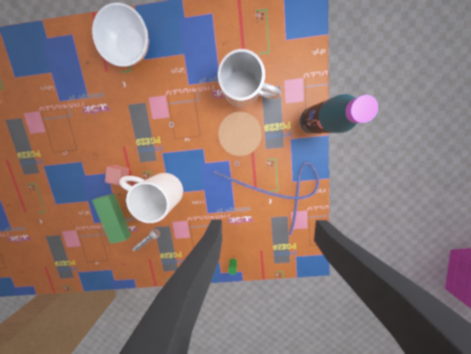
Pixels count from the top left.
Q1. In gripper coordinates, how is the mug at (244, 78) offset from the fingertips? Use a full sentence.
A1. Move the gripper 1.5 cm to the left, 17.7 cm up and 27.0 cm forward.

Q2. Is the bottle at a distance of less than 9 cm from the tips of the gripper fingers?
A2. No

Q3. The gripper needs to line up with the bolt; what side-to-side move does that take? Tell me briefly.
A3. Best guess: 23.7 cm to the left.

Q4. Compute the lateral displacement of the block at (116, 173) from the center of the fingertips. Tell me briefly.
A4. For the block at (116, 173): 28.1 cm to the left.

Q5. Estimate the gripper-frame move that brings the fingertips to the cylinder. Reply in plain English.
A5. Roughly 3.7 cm to the left, 22.3 cm down and 23.3 cm forward.

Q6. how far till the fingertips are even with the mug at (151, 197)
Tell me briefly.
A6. 26.5 cm along the approach axis.

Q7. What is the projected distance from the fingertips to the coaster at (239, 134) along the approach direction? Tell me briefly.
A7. 26.7 cm from the fingertips.

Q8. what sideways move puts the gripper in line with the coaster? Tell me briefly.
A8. That's 2.4 cm to the left.

